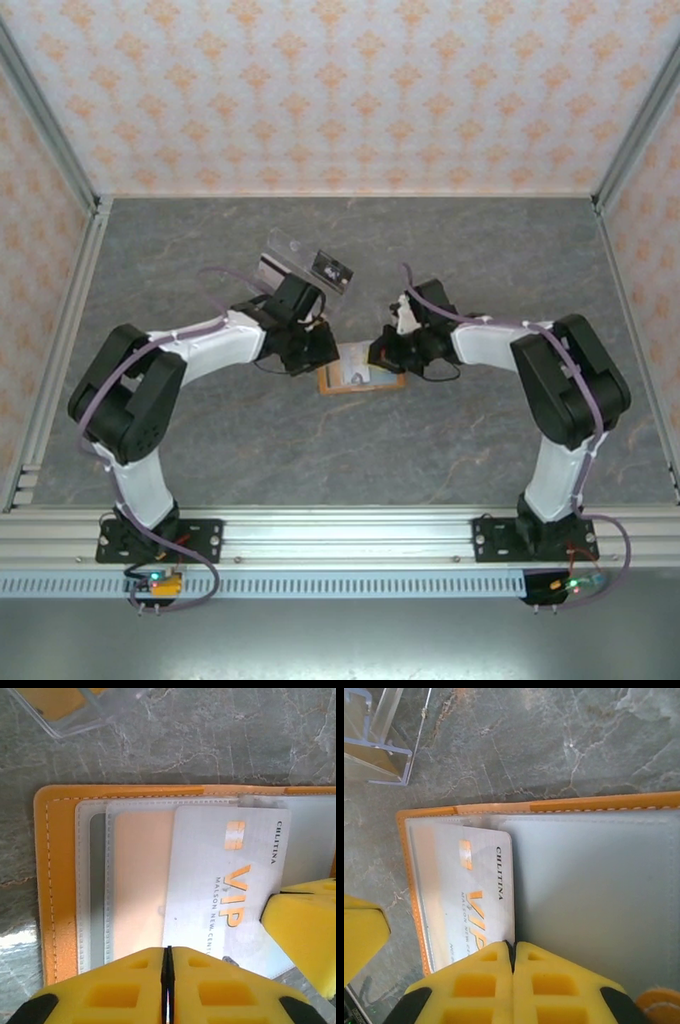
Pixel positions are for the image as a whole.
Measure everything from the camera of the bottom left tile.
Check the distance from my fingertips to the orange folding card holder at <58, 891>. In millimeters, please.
Close to 40mm.
